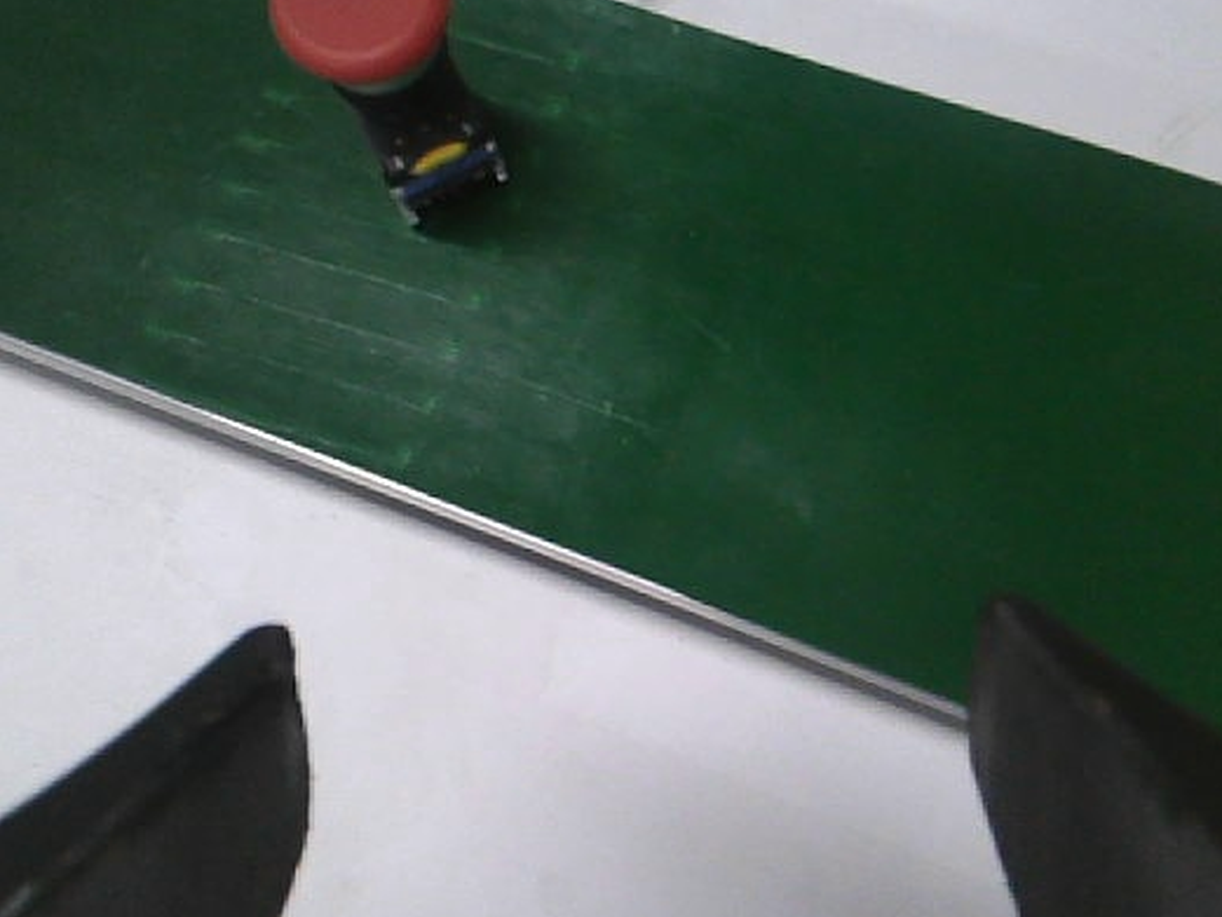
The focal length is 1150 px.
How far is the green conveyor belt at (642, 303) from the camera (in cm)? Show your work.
Real size ≈ 14.3 cm
Endpoints: (569, 546), (723, 38)
Size in the image = √((723 - 569)² + (546 - 38)²) = 531 px
Distance = focal length × real size / size in the image = 1150 × 14.3 / 531 = 31.0 cm
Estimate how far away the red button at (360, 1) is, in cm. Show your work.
Real size ≈ 3.5 cm
Endpoints: (270, 1), (449, 1)
Size in the image = 449 - 270 = 179 px
Distance = focal length × real size / size in the image = 1150 × 3.5 / 179 = 22.5 cm
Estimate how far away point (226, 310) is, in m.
0.304
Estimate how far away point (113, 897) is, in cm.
7.5
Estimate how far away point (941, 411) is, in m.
0.286
